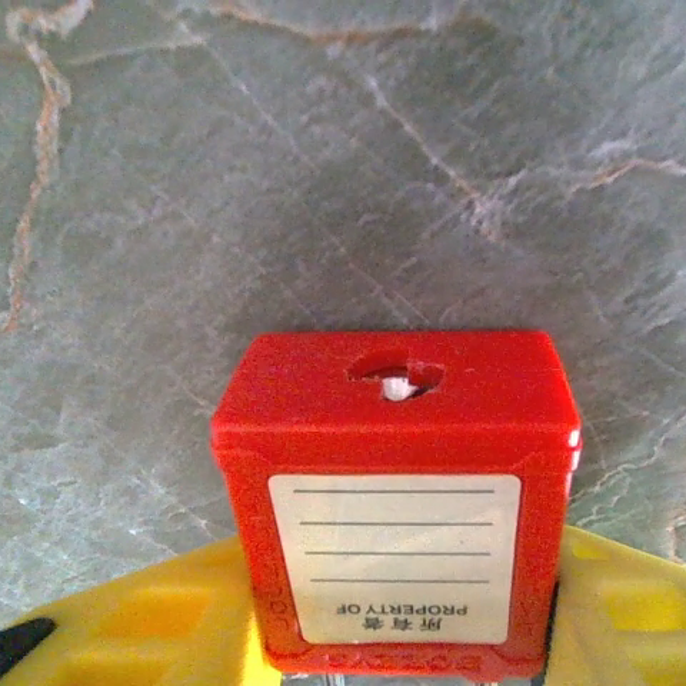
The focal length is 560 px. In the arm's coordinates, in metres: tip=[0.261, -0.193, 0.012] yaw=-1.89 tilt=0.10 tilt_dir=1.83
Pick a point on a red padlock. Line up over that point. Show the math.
Red padlock: pixel (398, 465)
Spot straight below the gripper: (411, 552)
Gap right in the picture ~ 0.001 m
Gap up in the picture ~ 0.035 m
Picture right, in the arm's axes = (cos(yaw), sin(yaw)) = (cos(-1.89), sin(-1.89)) = (-0.314, -0.949)
Picture up, in the arm's axes = (-sin(yaw), cos(yaw)) = (0.949, -0.314)
Move = gap right * picture right + gap up * picture up = 0.001 * (-0.314, -0.949) + 0.035 * (0.949, -0.314) = (0.033, -0.012) m
New position = tip + move = (0.261, -0.193) + (0.033, -0.012) = (0.294, -0.205) m
Distance to move = sqrt(0.033**2 + (-0.012)**2) = 0.035 m
Lined up before moving (within 0.02 m)? 0.035 >= 0.02, so no
